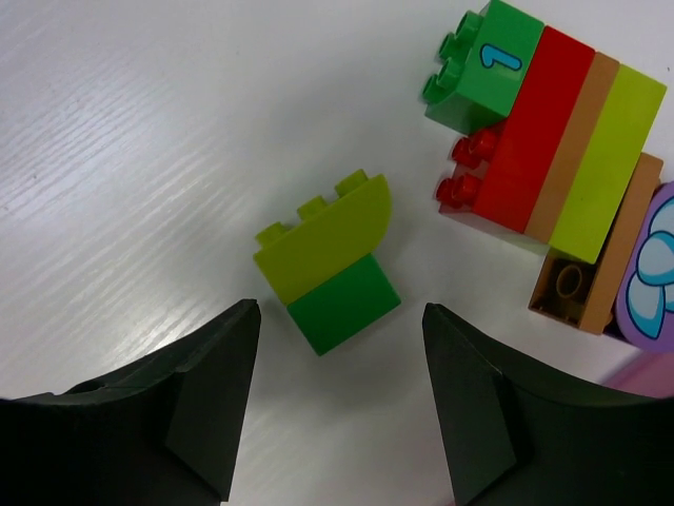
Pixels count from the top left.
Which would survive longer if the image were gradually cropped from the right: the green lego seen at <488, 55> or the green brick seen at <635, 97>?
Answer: The green lego
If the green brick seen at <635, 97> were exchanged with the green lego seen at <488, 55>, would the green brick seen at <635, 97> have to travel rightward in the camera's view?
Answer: No
